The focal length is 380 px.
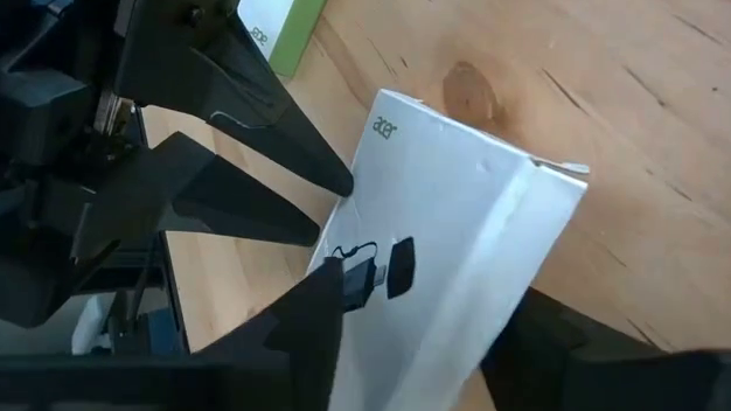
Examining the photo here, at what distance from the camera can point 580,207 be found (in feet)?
0.315

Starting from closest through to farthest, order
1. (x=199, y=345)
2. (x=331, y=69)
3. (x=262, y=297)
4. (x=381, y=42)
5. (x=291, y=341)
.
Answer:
(x=291, y=341) < (x=381, y=42) < (x=331, y=69) < (x=262, y=297) < (x=199, y=345)

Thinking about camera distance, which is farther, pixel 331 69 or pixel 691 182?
pixel 331 69

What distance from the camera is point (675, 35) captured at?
0.279 feet

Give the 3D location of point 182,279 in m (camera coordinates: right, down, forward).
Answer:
(-0.134, 0.054, 0.278)

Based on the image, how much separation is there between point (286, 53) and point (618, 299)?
0.175 m

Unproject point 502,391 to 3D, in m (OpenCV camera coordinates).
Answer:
(0.029, 0.040, 0.080)

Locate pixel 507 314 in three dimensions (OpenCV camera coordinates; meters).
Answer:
(0.027, 0.021, 0.072)

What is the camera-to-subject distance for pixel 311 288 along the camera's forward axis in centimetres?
8.3

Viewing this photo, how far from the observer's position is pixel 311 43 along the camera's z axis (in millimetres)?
190

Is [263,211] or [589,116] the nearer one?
[589,116]

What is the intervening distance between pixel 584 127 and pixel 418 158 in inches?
1.74

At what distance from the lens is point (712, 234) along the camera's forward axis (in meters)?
0.078

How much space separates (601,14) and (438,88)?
0.051m

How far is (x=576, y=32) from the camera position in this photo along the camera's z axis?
101 millimetres

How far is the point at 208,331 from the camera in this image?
9.43 inches

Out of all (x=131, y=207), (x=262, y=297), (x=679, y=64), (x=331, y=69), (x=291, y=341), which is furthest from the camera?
(x=262, y=297)

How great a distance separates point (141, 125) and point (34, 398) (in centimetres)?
42.1

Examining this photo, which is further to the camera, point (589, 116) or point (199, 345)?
point (199, 345)

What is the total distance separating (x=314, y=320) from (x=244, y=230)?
74 millimetres

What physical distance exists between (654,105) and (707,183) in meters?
0.021

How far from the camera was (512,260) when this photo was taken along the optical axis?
0.223ft

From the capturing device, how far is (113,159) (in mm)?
116
